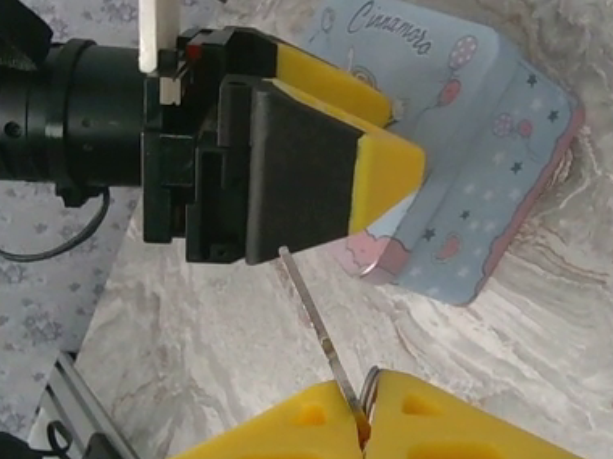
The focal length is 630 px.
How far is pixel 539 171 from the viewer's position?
0.964 feet

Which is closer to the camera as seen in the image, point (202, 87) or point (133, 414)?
point (202, 87)

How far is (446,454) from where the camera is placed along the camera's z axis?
0.07 meters

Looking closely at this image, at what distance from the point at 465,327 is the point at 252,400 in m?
0.19

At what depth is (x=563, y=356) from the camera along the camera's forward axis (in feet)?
0.90

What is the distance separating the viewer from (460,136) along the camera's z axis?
265 millimetres

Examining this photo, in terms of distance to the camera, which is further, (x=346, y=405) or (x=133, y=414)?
(x=133, y=414)

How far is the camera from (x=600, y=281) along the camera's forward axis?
270 mm

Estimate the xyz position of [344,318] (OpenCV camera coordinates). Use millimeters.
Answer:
(25, 55, 403)

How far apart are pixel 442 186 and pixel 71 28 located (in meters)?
0.64

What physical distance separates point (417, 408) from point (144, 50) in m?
0.18

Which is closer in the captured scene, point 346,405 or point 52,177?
point 346,405

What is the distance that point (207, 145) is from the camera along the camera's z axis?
20.5cm

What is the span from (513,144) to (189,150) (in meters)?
0.15

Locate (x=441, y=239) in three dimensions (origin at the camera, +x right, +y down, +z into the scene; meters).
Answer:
(0.062, 0.004, 0.288)

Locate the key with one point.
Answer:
(318, 327)

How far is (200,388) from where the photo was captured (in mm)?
520

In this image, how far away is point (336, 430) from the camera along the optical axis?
0.255ft
